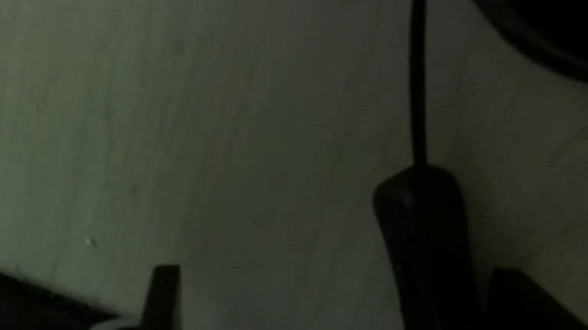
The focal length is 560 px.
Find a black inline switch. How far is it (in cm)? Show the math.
Location: (419, 206)
Opposite edges: (396, 281), (472, 263)
Size in pixels = √((472 − 396)² + (281 − 263)²) = 78 px
Actual size ≈ 2.0 cm
Distance = focal length × actual size ÷ size in pixels = 560 × 2.0 ÷ 78 = 14.4 cm
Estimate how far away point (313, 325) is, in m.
0.171
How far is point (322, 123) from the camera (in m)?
0.149
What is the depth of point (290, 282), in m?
0.167
